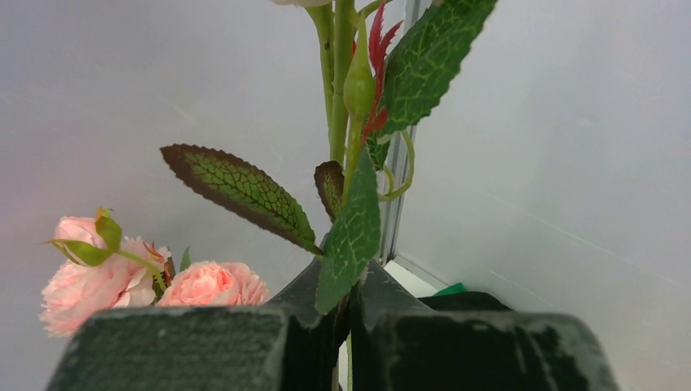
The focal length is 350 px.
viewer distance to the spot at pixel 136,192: 26.4 centimetres
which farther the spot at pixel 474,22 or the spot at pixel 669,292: the spot at pixel 669,292
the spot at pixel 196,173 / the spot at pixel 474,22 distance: 7.7 centimetres
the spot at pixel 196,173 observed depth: 9.1 centimetres
